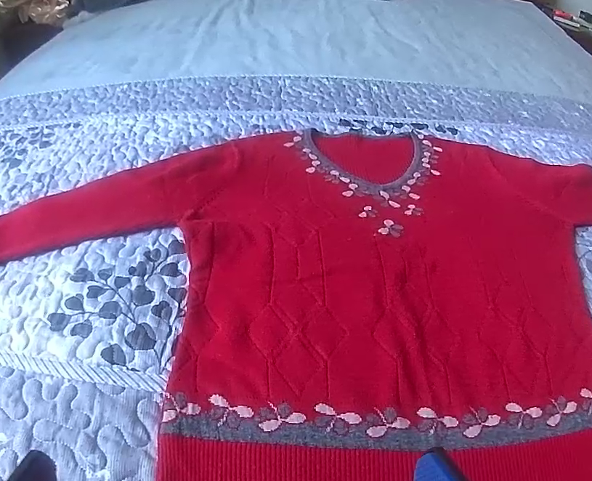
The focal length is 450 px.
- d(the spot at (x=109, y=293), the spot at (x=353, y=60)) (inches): 28.5
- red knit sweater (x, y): (x=381, y=303)
